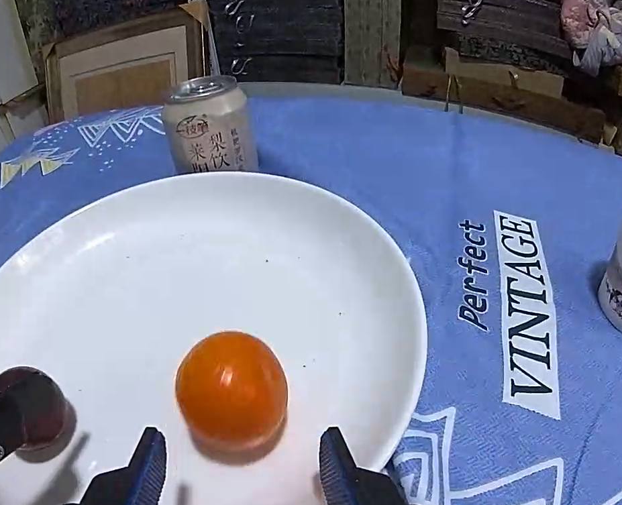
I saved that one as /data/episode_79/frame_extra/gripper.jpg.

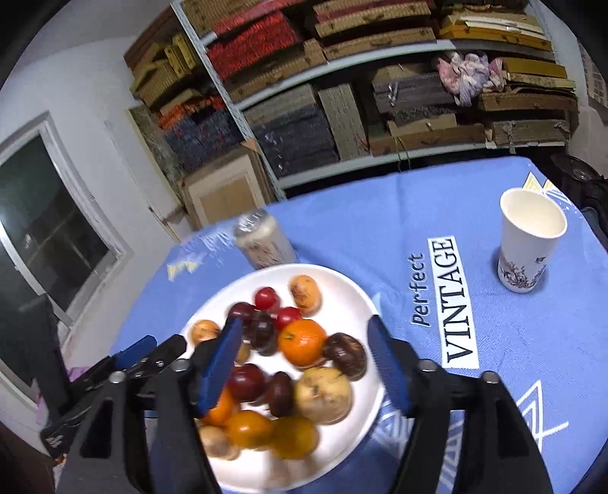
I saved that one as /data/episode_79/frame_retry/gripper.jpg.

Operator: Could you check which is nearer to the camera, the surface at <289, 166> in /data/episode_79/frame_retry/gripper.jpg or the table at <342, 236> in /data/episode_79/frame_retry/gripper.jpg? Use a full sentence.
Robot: Weighing the surface at <289, 166> in /data/episode_79/frame_retry/gripper.jpg against the table at <342, 236> in /data/episode_79/frame_retry/gripper.jpg for camera distance, the nearer is the table at <342, 236> in /data/episode_79/frame_retry/gripper.jpg.
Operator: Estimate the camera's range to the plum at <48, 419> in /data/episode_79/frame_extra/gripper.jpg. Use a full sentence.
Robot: The plum at <48, 419> in /data/episode_79/frame_extra/gripper.jpg lies at roughly 13.5 centimeters from the camera.
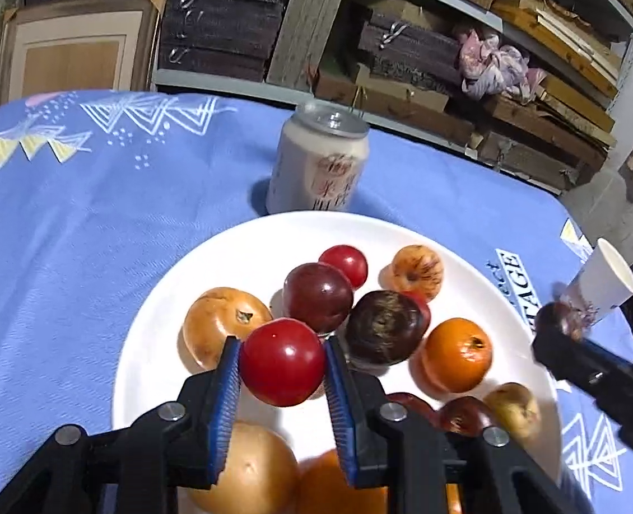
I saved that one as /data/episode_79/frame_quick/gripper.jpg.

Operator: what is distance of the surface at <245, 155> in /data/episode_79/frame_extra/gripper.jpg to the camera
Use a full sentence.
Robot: The distance from the camera to the surface at <245, 155> in /data/episode_79/frame_extra/gripper.jpg is 29.8 centimeters.
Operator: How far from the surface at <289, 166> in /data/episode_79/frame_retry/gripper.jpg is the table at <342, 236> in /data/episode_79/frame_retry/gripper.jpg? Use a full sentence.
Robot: The distance of the table at <342, 236> in /data/episode_79/frame_retry/gripper.jpg from the surface at <289, 166> in /data/episode_79/frame_retry/gripper.jpg is about 103.4 centimeters.
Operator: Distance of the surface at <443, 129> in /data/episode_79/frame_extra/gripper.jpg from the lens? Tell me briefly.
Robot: The surface at <443, 129> in /data/episode_79/frame_extra/gripper.jpg sits 39.1 centimeters from the camera.
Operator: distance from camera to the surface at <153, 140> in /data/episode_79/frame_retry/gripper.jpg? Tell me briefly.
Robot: The surface at <153, 140> in /data/episode_79/frame_retry/gripper.jpg sits 117.9 centimeters from the camera.
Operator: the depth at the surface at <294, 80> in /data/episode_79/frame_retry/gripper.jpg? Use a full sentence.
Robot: The depth at the surface at <294, 80> in /data/episode_79/frame_retry/gripper.jpg is 86.6 centimeters.
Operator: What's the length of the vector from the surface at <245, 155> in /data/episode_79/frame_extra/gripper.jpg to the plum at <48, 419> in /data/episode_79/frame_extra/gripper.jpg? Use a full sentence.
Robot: A straight line from the surface at <245, 155> in /data/episode_79/frame_extra/gripper.jpg to the plum at <48, 419> in /data/episode_79/frame_extra/gripper.jpg would be 22.3 centimeters long.
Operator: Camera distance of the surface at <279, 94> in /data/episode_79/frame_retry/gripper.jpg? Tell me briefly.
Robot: The depth of the surface at <279, 94> in /data/episode_79/frame_retry/gripper.jpg is 95.6 centimeters.
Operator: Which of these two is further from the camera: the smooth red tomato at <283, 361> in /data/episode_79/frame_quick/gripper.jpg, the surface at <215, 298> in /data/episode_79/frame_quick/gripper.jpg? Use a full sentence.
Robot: Of the pair the smooth red tomato at <283, 361> in /data/episode_79/frame_quick/gripper.jpg and the surface at <215, 298> in /data/episode_79/frame_quick/gripper.jpg, the one farther out is the surface at <215, 298> in /data/episode_79/frame_quick/gripper.jpg.
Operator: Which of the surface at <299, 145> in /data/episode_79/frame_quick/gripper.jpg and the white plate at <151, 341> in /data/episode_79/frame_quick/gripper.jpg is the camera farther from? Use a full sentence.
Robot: Between the surface at <299, 145> in /data/episode_79/frame_quick/gripper.jpg and the white plate at <151, 341> in /data/episode_79/frame_quick/gripper.jpg, the object deeper in the scene is the surface at <299, 145> in /data/episode_79/frame_quick/gripper.jpg.
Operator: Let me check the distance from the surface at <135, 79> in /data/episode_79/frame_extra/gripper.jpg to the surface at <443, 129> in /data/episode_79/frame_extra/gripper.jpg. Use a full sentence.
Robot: A straight line from the surface at <135, 79> in /data/episode_79/frame_extra/gripper.jpg to the surface at <443, 129> in /data/episode_79/frame_extra/gripper.jpg would be 109.0 centimeters long.
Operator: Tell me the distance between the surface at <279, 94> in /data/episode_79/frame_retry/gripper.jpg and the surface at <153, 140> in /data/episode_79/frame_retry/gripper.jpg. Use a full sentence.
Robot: The distance from the surface at <279, 94> in /data/episode_79/frame_retry/gripper.jpg to the surface at <153, 140> in /data/episode_79/frame_retry/gripper.jpg is 92.1 centimeters.
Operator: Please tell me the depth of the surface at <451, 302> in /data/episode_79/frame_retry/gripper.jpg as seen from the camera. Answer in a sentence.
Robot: The distance from the camera to the surface at <451, 302> in /data/episode_79/frame_retry/gripper.jpg comes out to 19.6 centimeters.
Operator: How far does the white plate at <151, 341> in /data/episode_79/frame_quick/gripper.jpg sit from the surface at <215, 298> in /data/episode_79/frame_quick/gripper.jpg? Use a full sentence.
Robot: Between the surface at <215, 298> in /data/episode_79/frame_quick/gripper.jpg and the white plate at <151, 341> in /data/episode_79/frame_quick/gripper.jpg, the distance is 3.6 centimeters.
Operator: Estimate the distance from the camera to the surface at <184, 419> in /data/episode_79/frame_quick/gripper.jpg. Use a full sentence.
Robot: Measured from the camera, the surface at <184, 419> in /data/episode_79/frame_quick/gripper.jpg is 7.2 centimeters away.
